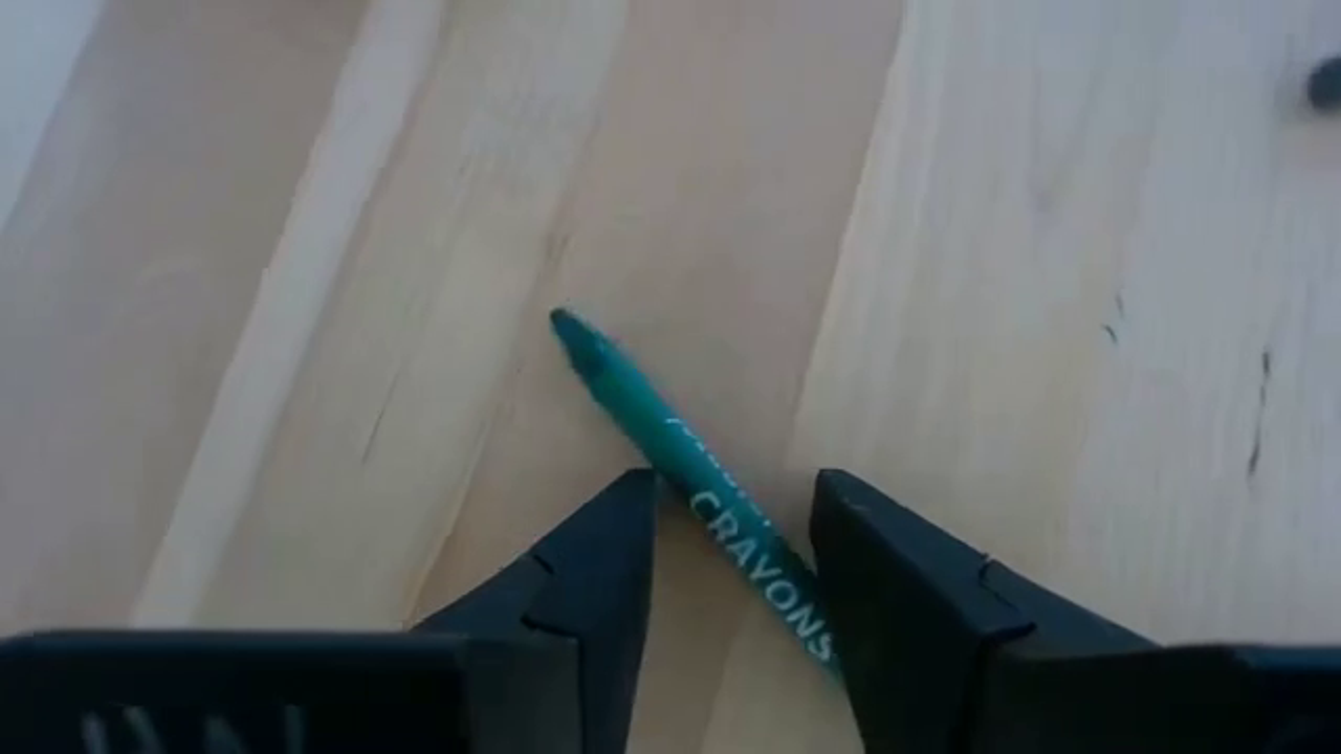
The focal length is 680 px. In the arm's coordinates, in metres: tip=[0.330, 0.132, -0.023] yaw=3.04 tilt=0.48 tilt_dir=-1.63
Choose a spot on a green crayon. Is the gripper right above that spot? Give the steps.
Green crayon: at (692, 480)
Where the gripper would land: (739, 501)
Offset right in the picture: about -0.007 m
Offset up in the picture: about 0.003 m
Picture right, in the arm's axes = (cos(yaw), sin(yaw)) = (cos(3.04), sin(3.04)) = (-0.995, 0.101)
Picture up, in the arm's axes = (-sin(yaw), cos(yaw)) = (-0.101, -0.995)
Move = offset right * picture right + offset up * picture up = -0.007 * (-0.995, 0.101) + 0.003 * (-0.101, -0.995) = (0.007, -0.004) m
New position = tip + move = (0.330, 0.132) + (0.007, -0.004) = (0.337, 0.128) m
Length of the move = sqrt(0.007^2 + (-0.004)^2) = 0.008 m
Lined up (within 0.02 m)? 0.008 < 0.02, so yes
